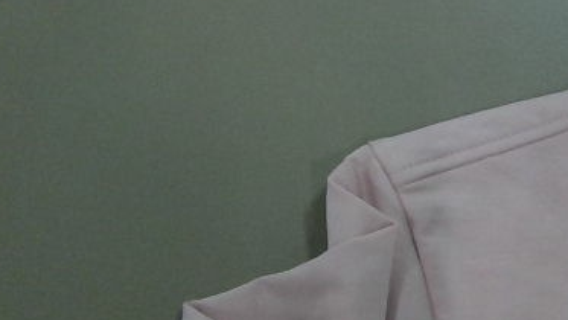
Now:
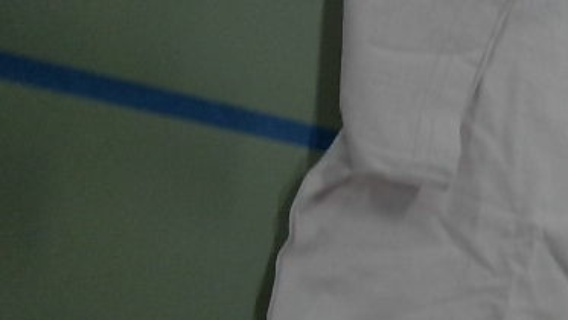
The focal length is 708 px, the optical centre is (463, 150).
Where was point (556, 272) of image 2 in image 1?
out of view
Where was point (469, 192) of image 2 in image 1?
out of view
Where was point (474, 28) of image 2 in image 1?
out of view
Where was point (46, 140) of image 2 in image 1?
out of view
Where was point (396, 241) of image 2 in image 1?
out of view
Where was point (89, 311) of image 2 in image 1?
out of view
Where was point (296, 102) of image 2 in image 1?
out of view
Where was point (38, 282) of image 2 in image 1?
out of view
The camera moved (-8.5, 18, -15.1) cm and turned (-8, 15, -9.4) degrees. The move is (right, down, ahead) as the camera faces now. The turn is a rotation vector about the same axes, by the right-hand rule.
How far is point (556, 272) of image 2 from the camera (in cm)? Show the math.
Same point in image 1: out of view, so can't triangulate
Depth by eye ≈ 32.9 cm
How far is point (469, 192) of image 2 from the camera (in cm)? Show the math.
Same point in image 1: out of view, so can't triangulate
Depth by eye ≈ 31.3 cm
